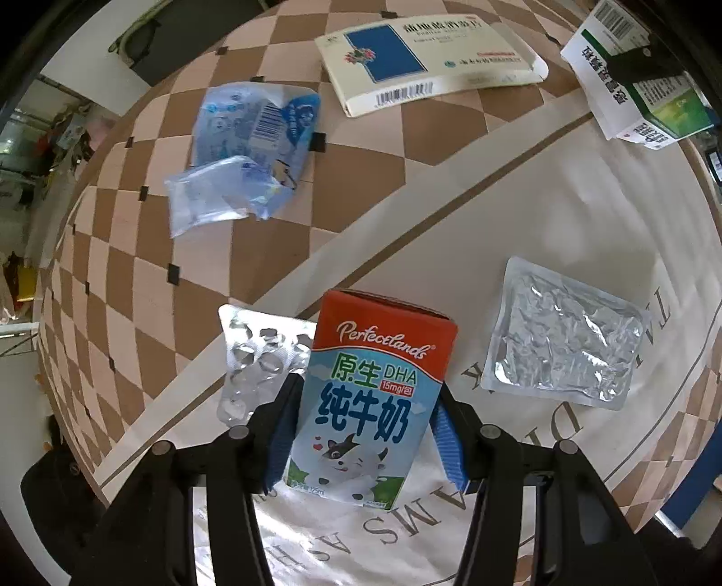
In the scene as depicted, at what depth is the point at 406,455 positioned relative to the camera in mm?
98

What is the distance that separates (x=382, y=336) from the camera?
0.098m

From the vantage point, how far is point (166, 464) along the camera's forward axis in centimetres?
5.6

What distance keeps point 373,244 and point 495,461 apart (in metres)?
0.196

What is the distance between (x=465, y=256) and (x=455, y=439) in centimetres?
17.5

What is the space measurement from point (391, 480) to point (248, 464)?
63mm

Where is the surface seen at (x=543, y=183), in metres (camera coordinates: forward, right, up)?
(0.208, 0.175, 0.120)

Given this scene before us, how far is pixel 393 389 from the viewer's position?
99mm

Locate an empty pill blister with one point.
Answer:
(257,361)

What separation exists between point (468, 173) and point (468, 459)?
0.232m

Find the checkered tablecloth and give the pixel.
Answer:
(136, 293)

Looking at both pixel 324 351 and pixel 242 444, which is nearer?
pixel 242 444

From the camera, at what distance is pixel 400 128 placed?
0.273 metres

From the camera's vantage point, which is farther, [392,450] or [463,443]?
[392,450]

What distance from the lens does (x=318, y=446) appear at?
0.102 m

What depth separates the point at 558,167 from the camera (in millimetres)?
204

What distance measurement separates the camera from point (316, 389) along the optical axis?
0.100 metres

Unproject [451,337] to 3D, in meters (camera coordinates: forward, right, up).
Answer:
(0.095, 0.031, -0.011)

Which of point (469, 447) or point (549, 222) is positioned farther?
point (549, 222)

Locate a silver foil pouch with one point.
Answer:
[563,346]
